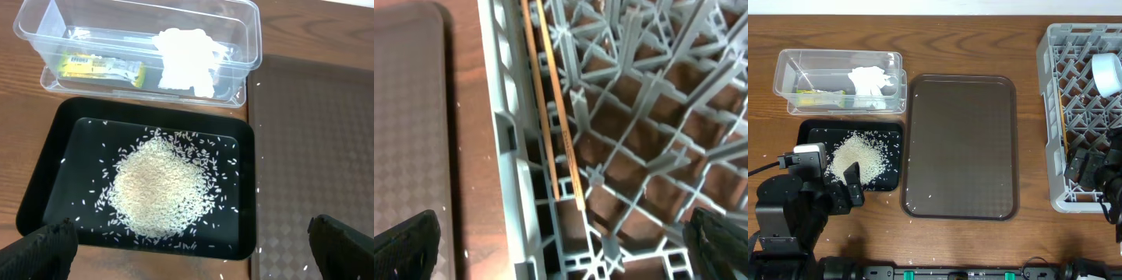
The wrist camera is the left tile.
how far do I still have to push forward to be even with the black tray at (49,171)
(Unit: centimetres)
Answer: 20.3 cm or so.
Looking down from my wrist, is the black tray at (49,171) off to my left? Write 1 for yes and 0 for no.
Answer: 1
